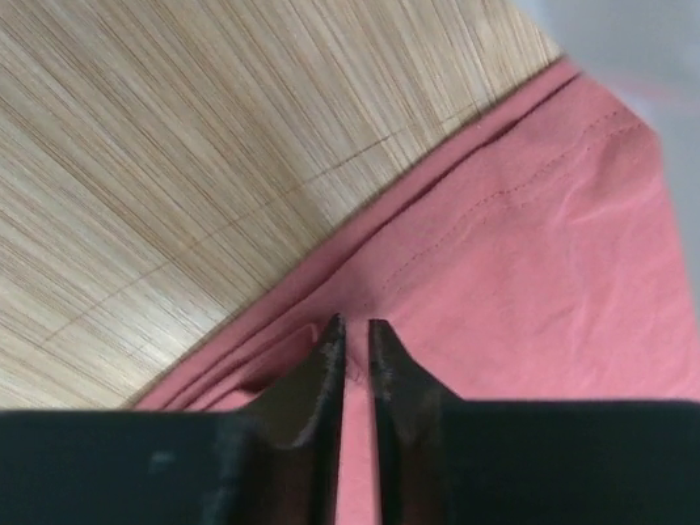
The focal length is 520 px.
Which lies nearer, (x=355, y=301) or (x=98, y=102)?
(x=98, y=102)

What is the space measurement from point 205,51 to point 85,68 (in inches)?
0.91

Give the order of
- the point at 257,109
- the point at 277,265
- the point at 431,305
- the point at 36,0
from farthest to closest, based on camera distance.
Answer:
the point at 431,305 → the point at 277,265 → the point at 257,109 → the point at 36,0

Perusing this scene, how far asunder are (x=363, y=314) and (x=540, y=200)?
2.55 inches

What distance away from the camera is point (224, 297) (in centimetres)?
14.0

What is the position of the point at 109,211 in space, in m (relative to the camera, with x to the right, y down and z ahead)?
(-0.054, -0.012, 0.118)

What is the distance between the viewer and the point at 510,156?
0.143 metres

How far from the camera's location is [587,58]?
0.139 m

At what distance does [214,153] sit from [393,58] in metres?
0.048

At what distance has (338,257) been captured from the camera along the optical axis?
0.473ft

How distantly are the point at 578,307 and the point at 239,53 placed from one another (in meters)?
0.150

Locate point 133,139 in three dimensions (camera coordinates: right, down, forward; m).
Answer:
(-0.047, -0.027, 0.112)

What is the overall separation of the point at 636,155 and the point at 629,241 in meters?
0.036

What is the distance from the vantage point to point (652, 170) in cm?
16.7

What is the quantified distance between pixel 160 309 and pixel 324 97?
0.068 meters

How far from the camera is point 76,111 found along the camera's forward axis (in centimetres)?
10.6

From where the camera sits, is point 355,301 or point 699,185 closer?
point 355,301

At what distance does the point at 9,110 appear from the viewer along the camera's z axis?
0.335 feet

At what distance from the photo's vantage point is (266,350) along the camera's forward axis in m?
0.151

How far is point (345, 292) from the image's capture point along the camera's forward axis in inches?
5.93

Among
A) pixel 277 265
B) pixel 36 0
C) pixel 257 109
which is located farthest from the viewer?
pixel 277 265

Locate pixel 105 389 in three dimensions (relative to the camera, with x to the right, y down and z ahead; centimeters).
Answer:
(-6.7, 3.5, 14.2)

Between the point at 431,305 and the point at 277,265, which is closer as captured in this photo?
the point at 277,265
